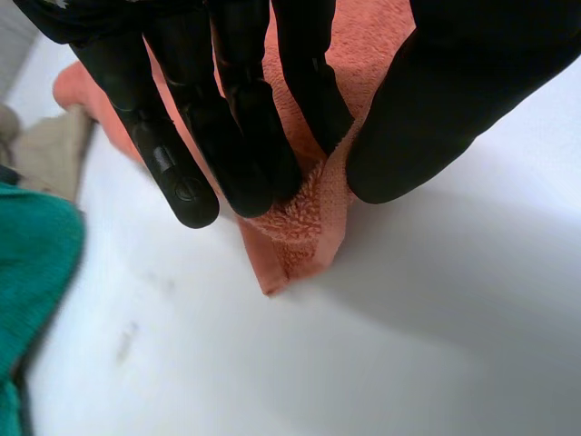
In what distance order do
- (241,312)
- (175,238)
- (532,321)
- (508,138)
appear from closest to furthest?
(532,321) < (508,138) < (241,312) < (175,238)

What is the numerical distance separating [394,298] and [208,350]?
103 millimetres

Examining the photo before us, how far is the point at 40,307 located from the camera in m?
0.26

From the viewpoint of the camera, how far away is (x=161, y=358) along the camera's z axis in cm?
20.5

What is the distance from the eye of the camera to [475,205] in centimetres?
14.7

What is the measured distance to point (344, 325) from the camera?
15.6 centimetres

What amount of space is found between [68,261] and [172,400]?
15.2 centimetres

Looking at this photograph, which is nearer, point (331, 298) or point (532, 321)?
point (532, 321)

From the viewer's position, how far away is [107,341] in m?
0.23

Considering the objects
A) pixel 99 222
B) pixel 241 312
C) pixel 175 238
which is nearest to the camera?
pixel 241 312

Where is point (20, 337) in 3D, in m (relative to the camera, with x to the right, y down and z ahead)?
(-0.198, 0.085, 0.258)

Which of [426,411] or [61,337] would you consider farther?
[61,337]

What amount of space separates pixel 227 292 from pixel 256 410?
6.0cm

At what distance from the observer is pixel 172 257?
0.752ft

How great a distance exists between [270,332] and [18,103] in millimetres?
595

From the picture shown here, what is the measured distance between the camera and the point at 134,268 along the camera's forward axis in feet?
0.81

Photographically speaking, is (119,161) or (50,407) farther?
(119,161)

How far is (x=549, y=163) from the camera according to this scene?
0.448ft

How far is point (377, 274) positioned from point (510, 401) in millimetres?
64

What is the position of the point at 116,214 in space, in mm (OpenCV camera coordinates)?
(-138, -5, 281)

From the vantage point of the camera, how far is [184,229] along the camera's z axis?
0.764 ft

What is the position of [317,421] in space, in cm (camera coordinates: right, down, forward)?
(1.1, 8.4, 14.9)

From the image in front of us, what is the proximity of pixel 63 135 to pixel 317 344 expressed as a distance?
1.120ft
